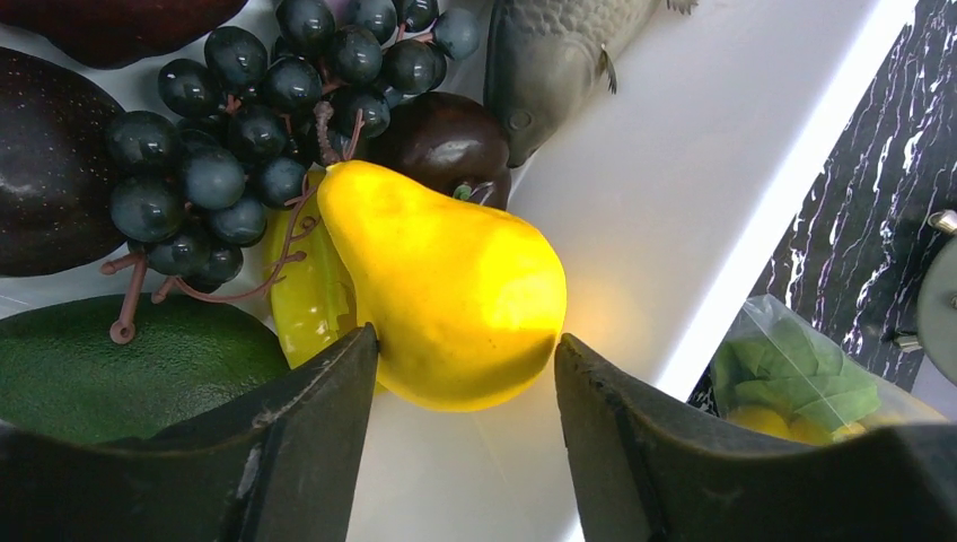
Is the gap between the fingertips and the grey fish smaller than 300 mm? Answer yes or no.

yes

In this image, is the yellow pear at (x=453, y=265) less than 50 mm from the tips of the fingers? Answer yes or no.

yes

What's the approach distance from the fingertips to the aubergine at (x=61, y=174)? Reply in plain English.

Approx. 19 mm.

Looking at the image, does the aubergine at (x=61, y=174) sit to the right of the end effector? Answer yes or no.

no

